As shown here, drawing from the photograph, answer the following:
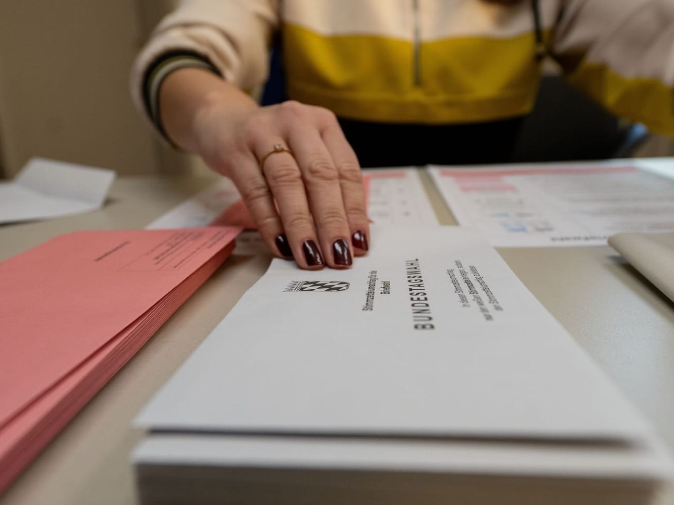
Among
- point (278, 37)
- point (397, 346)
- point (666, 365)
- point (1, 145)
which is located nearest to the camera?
point (397, 346)

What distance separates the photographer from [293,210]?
404 millimetres

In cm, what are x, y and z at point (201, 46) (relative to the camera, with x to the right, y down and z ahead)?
(-20, -30, 73)

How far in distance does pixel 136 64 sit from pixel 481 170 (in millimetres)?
541

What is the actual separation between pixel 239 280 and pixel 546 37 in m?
0.81

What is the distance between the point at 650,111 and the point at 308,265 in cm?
63

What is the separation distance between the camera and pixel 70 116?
1847 millimetres

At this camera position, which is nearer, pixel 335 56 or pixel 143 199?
pixel 143 199

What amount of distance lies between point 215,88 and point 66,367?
1.55 ft

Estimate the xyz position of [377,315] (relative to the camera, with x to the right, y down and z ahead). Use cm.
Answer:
(2, 3, 27)

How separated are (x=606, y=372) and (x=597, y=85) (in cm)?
76

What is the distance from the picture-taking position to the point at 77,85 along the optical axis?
6.02ft

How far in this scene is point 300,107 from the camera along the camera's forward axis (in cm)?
48

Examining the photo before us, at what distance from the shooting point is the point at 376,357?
22 centimetres

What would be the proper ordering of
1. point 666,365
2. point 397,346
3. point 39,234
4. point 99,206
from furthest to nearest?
1. point 99,206
2. point 39,234
3. point 666,365
4. point 397,346

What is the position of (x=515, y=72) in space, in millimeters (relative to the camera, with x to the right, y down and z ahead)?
(322, -327, 942)

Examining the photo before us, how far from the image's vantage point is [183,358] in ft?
0.91

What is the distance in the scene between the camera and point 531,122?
1447 mm

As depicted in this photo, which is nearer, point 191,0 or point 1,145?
point 191,0

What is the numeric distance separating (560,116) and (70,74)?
65.8 inches

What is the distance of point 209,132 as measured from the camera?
0.52 meters

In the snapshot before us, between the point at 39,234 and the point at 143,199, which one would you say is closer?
the point at 39,234

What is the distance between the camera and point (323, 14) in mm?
923
